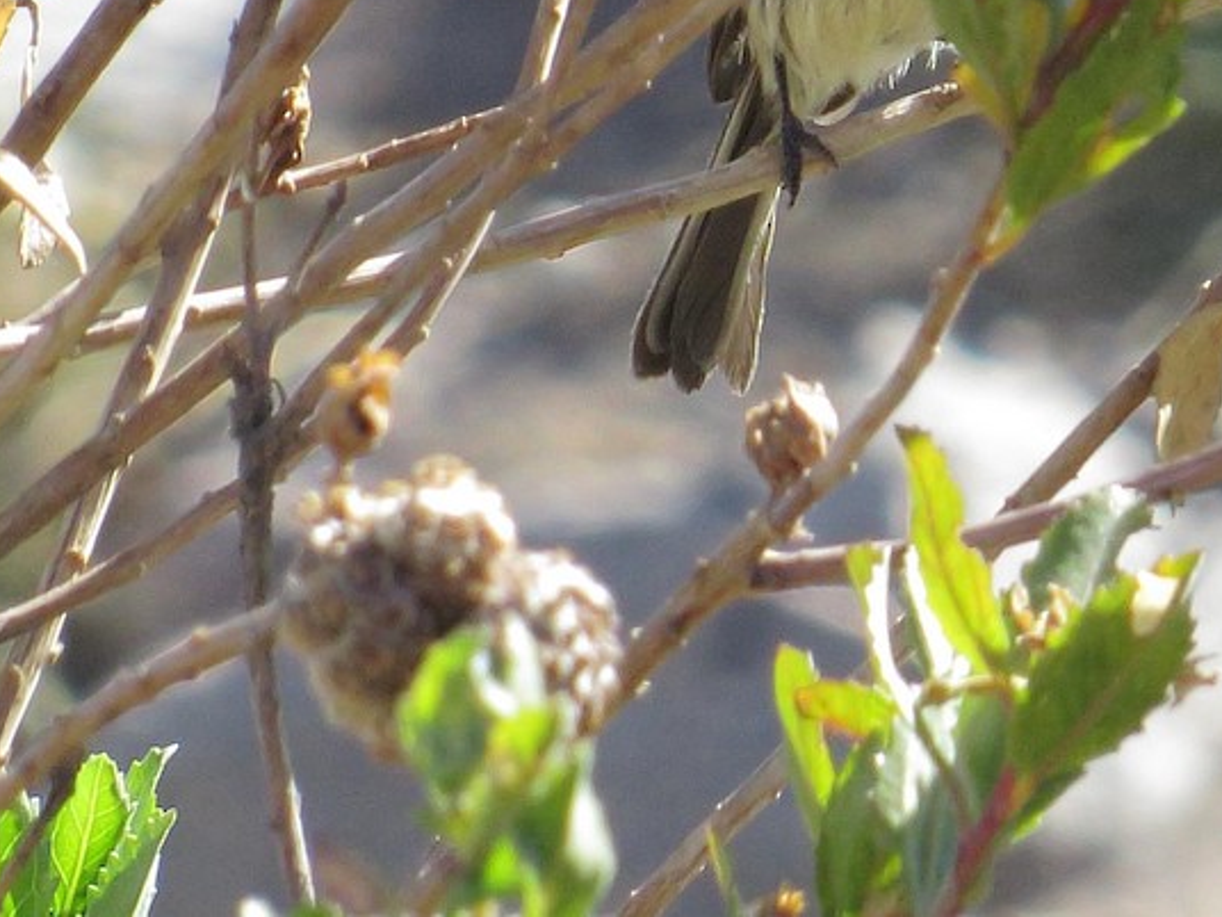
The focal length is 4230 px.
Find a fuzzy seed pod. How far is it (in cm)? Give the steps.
Location: (432, 596)
Edges: (290, 573), (618, 628)
Span in pixels = sqrt((618 - 290)**2 + (628 - 573)**2) = 333 px
Actual span ~ 4.1 cm
Depth = focal length * actual span / span in pixels = 4230 * 4.1 / 333 = 52.1 cm
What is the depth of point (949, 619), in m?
0.564
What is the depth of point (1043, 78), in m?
0.549
